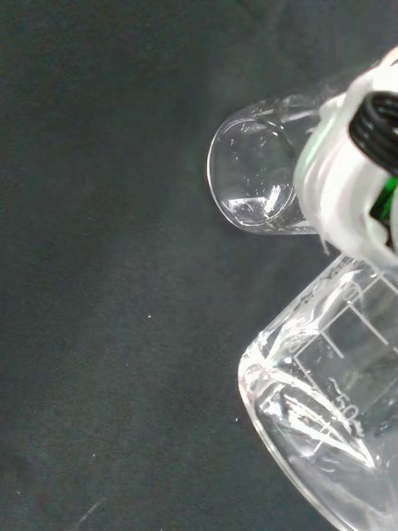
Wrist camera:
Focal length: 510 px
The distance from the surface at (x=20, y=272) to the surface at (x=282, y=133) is 12.0 cm.
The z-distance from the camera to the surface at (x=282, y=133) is 20.6 cm.
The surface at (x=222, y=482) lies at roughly 26.2 cm from the camera.
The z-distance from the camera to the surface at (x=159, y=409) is 24.0 cm.
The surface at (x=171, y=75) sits 23.3 cm from the camera.
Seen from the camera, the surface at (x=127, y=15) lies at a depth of 22.0 cm.
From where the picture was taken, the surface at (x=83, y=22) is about 21.0 cm away.
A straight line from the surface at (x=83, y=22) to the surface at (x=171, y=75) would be 4.4 cm long.
